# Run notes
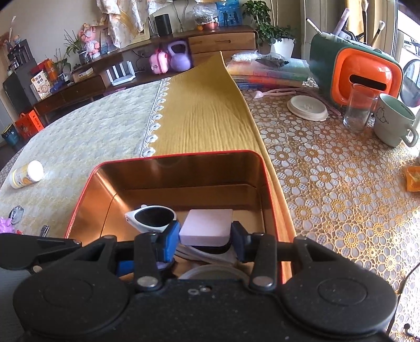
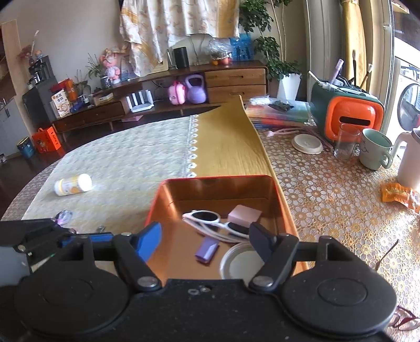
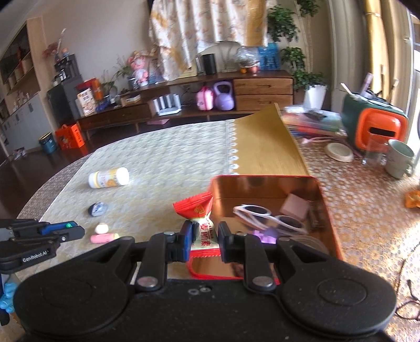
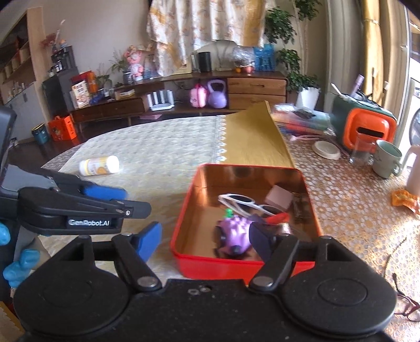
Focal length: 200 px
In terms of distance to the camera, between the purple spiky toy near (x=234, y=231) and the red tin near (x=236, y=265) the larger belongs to the purple spiky toy.
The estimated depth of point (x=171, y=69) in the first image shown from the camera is 1441 mm.
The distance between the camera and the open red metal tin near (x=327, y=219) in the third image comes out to 235 mm.
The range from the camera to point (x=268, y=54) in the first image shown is 375 mm.
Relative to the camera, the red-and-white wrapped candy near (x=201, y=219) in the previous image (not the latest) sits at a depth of 141 mm.
